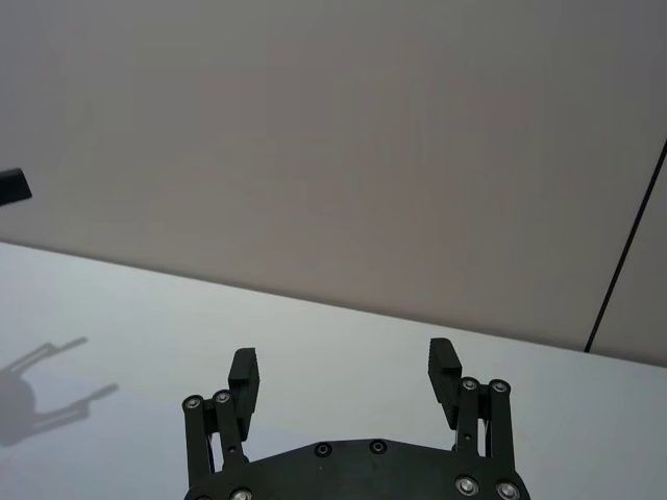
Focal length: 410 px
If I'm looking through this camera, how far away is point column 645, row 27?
324 millimetres
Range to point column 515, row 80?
359 millimetres
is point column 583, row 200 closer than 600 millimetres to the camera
Yes
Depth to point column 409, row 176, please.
417 millimetres
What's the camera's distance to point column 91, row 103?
479 millimetres
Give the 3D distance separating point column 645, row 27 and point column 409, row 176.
221 millimetres
